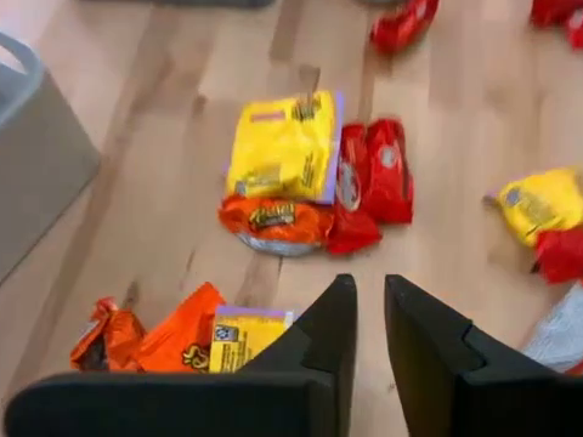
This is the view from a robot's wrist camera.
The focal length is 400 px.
Q1. Which side of the yellow pack at pixel <286, 145>, right or left in the camera view, faces away from the red pack at pixel <374, 170>?
A1. Left

Q2. To move the yellow pack at pixel <286, 145> onto the spot of the red pack at pixel <374, 170> by the shortest path, which way does it go in the image, right or left?
A2. Right

